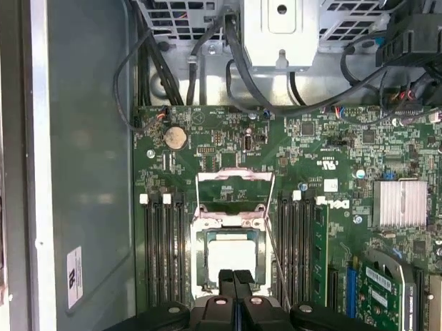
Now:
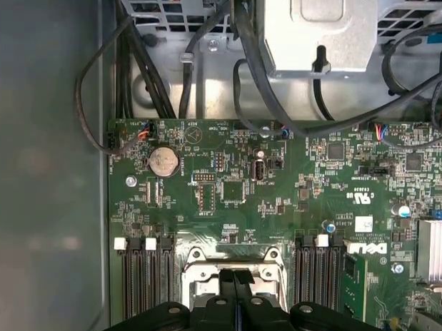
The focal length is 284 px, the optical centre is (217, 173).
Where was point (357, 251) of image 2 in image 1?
[323, 203]
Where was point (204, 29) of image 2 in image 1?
[205, 37]
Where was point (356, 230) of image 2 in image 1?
[325, 190]
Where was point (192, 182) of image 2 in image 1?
[197, 154]
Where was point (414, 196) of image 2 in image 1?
[370, 163]
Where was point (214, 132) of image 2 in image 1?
[214, 115]
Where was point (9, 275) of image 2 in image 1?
[83, 197]
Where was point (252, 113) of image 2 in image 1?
[242, 101]
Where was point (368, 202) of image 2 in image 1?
[334, 168]
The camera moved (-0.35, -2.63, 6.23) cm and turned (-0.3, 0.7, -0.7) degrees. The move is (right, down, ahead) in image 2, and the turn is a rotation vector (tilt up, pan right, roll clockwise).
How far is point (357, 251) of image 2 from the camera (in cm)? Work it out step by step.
In image 1: (323, 203)
Lens distortion: small
With the camera's turn undone = (323, 203) rotated by (0.3, -0.7, 0.7) degrees = (319, 203)
Disparity in y = 203 - 251 = -48 px
Pixels from centre = 203 - 173 = 30 px
Depth = (focal length * move down - pixels from centre * move ahead) / disparity = (284 * (-2.63) - 30 * 6.23) / (-48) = (-746.92 - 186.9) / (-48) = -933.82 / (-48) = 19.5 cm
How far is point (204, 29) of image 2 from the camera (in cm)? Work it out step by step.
In image 1: (205, 37)
Lens distortion: small
With the camera's turn undone = (205, 37) rotated by (0.3, -0.7, 0.7) degrees = (203, 35)
Disparity in y = 35 - 29 = 6 px, too small to triangulate
Estimated depth ~ 19.0 cm
